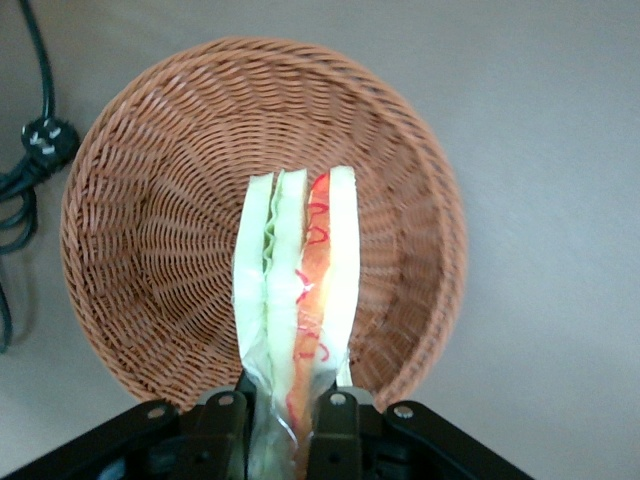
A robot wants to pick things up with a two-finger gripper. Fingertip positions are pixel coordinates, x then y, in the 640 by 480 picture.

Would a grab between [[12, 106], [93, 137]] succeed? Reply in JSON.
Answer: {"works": false, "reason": "slips"}

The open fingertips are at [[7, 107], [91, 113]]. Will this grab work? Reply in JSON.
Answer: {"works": false, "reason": "slips"}

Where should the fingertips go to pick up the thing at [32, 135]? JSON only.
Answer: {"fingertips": [[8, 127], [88, 158]]}

